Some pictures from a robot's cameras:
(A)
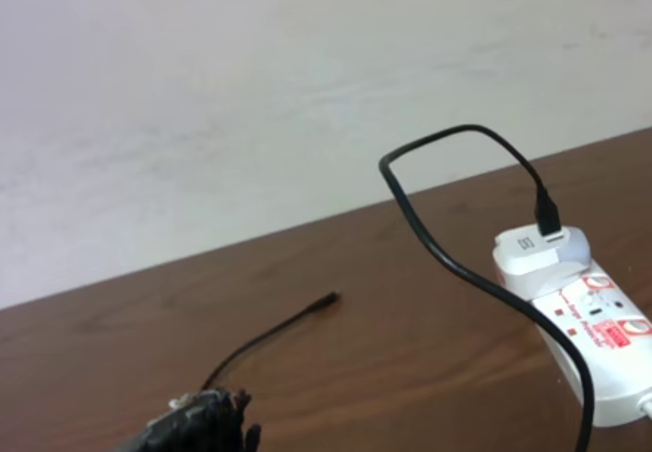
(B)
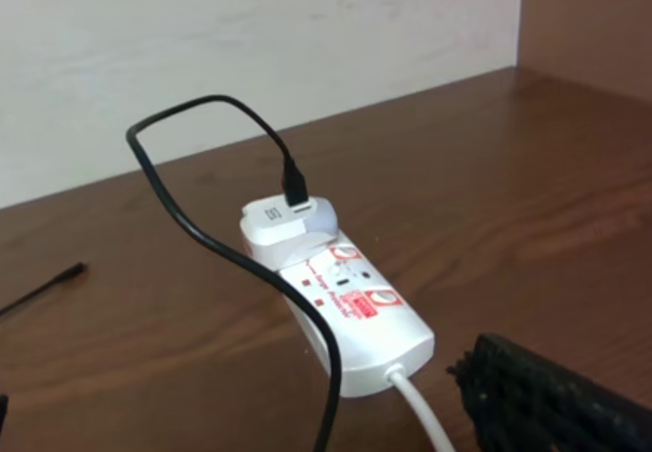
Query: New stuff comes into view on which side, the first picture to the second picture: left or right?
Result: right
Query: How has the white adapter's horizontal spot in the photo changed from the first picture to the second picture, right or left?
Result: left
